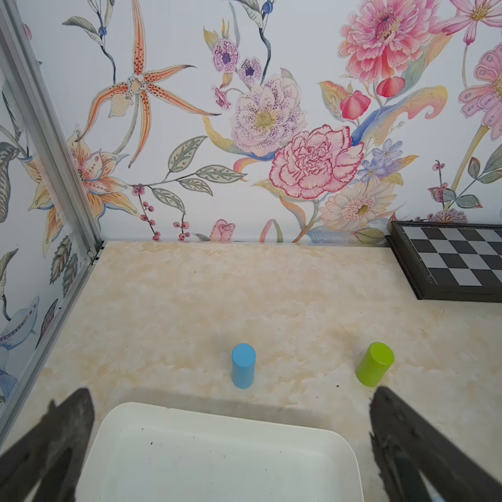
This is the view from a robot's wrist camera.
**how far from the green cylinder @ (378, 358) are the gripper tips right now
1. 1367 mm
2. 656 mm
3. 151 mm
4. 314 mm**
4

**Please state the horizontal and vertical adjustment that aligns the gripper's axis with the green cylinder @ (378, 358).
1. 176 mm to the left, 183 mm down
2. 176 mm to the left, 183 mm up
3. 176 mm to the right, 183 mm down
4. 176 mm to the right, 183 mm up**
3

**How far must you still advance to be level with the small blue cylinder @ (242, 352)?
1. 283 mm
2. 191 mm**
2

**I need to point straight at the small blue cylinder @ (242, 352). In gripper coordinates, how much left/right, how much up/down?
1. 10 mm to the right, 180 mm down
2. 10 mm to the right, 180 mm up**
1

